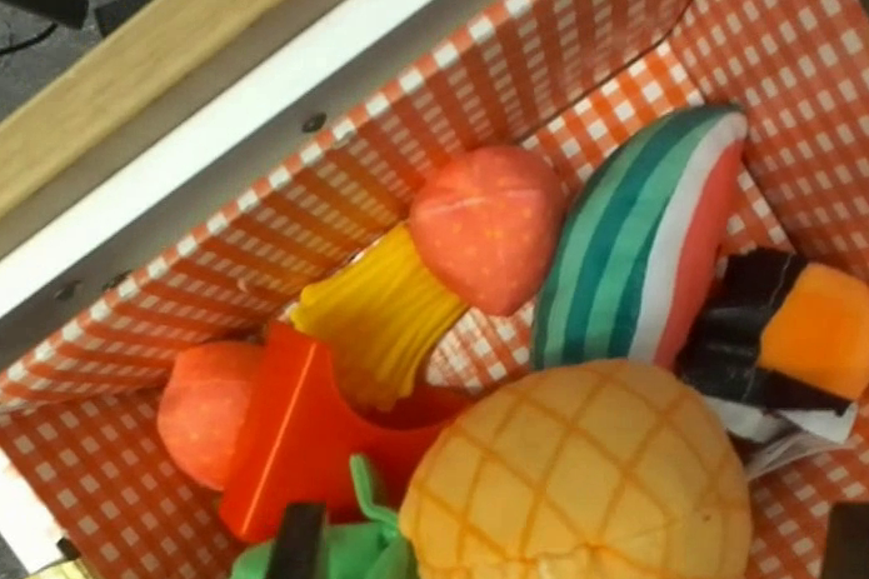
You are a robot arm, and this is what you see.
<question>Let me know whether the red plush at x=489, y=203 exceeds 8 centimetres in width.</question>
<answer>No.</answer>
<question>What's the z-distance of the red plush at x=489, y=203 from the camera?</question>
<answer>~27.8 centimetres.</answer>
